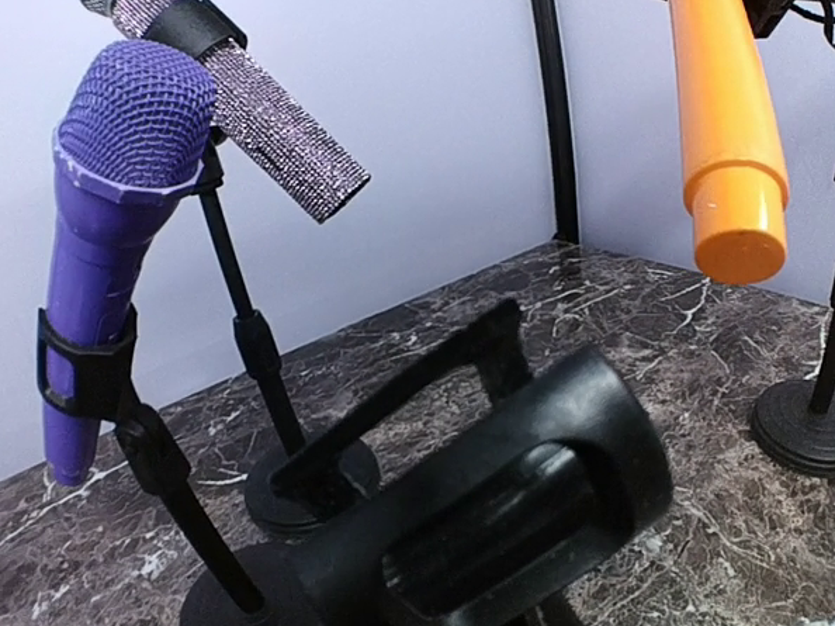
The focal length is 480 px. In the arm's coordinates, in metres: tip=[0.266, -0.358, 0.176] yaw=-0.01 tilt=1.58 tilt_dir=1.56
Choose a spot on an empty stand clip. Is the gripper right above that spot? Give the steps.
Empty stand clip: at (491, 518)
Spot straight below the gripper: below the image
Gap right in the image: about 0.010 m
Gap up in the image: about -0.021 m (as if seen from straight overhead; perspective puts the point's pixel above the landing spot)
Image right, in the arm's axes = (cos(yaw), sin(yaw)) = (cos(-0.01), sin(-0.01)) = (1.000, -0.010)
Image up, in the arm's axes = (-sin(yaw), cos(yaw)) = (0.010, 1.000)
Move = gap right * image right + gap up * image up = 0.010 * (1.000, -0.010) + (-0.021) * (0.010, 1.000) = (0.010, -0.021) m
Target = tip + move = (0.266, -0.358) + (0.010, -0.021) = (0.276, -0.379) m
Distance to move = sqrt(0.010^2 + (-0.021)^2) = 0.023 m
Lined up (within 0.02 m)? 0.023 >= 0.02, so no
